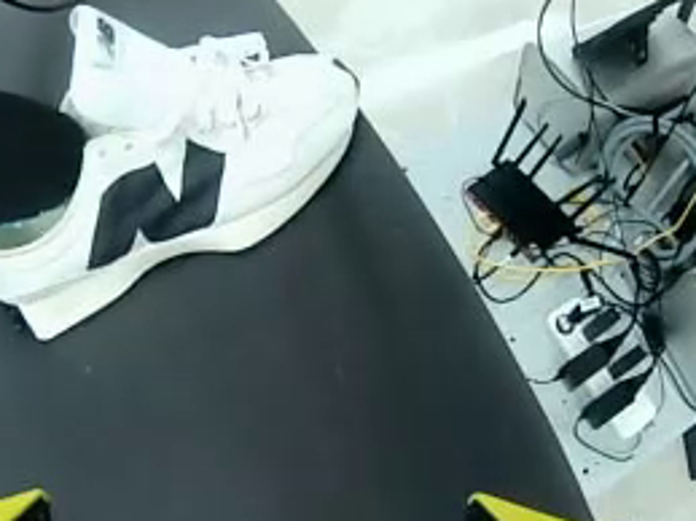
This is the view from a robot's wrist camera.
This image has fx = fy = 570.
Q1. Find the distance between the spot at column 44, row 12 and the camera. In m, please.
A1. Approx. 0.54 m

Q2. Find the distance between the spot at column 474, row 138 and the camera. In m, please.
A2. Approx. 1.20 m

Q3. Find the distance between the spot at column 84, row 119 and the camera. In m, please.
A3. Approx. 0.30 m

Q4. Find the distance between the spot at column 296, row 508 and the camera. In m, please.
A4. Approx. 0.30 m

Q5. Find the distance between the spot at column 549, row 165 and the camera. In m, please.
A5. Approx. 1.14 m

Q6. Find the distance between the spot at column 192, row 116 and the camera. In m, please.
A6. Approx. 0.32 m

